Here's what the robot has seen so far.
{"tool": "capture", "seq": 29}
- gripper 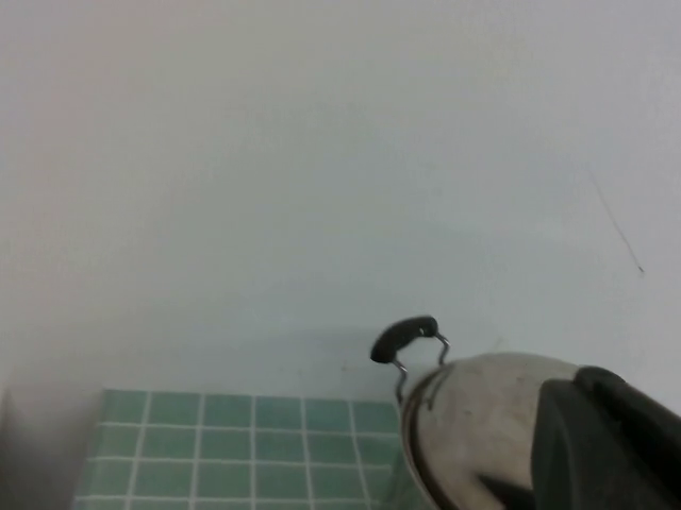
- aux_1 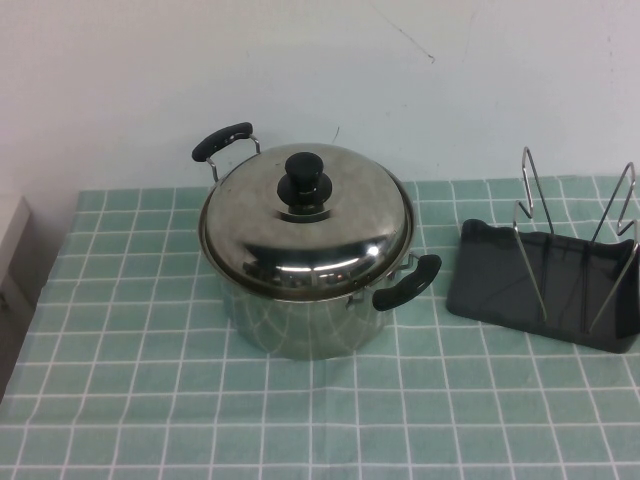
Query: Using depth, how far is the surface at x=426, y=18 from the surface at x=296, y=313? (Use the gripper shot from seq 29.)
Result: 27.6 cm.
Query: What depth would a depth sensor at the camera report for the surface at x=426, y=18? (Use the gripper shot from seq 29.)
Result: 48.3 cm.
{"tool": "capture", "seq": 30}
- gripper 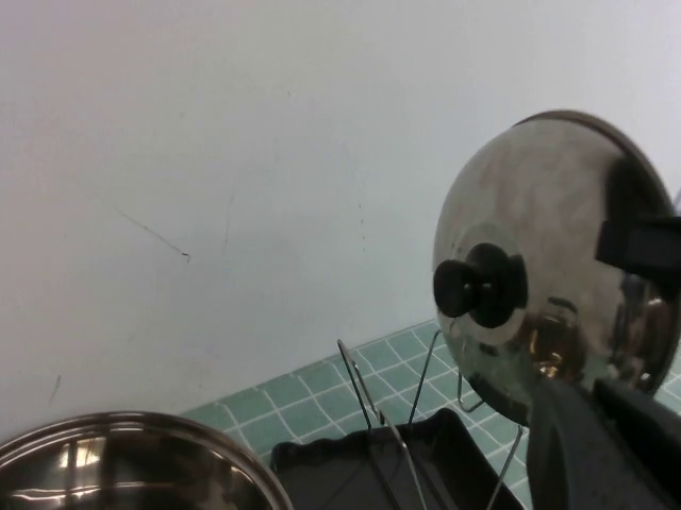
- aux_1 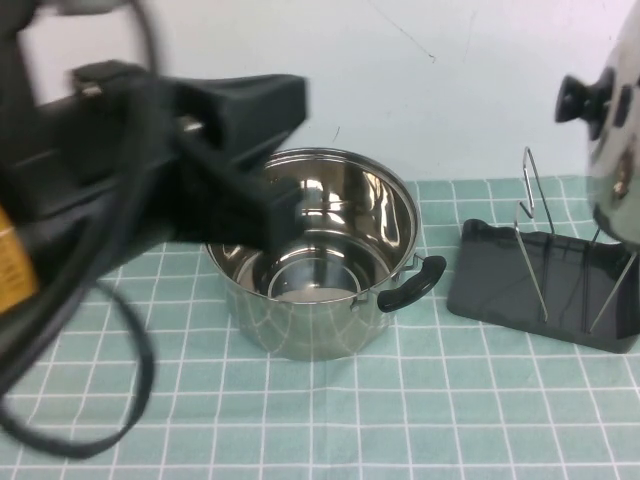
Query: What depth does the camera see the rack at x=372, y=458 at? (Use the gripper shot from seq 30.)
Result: 64.5 cm.
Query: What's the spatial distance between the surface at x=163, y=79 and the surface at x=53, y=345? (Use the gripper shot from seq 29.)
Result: 25.8 cm.
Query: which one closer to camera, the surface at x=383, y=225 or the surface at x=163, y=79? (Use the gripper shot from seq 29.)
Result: The surface at x=163, y=79.
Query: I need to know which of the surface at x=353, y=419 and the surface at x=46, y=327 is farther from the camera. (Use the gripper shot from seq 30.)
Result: The surface at x=353, y=419.
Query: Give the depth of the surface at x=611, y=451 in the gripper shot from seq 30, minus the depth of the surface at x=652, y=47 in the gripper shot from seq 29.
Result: -43.3 cm.
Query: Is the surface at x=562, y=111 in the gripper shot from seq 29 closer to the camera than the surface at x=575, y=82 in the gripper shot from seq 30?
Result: Yes.
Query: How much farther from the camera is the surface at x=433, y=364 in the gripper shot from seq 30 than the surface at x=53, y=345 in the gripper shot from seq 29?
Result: 22.9 cm.
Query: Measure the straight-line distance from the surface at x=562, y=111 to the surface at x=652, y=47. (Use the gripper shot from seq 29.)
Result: 8.3 cm.
